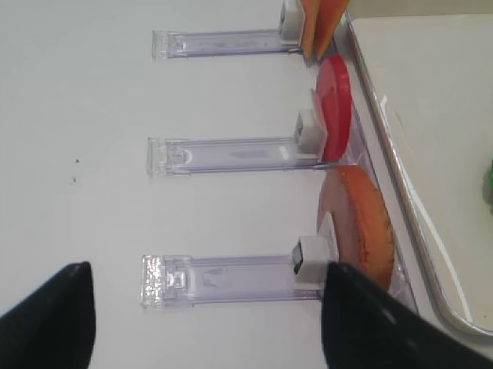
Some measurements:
(1) Under 15 cm from my fingertips to the tomato slice at x=332, y=90? Return a boolean.
Solution: false
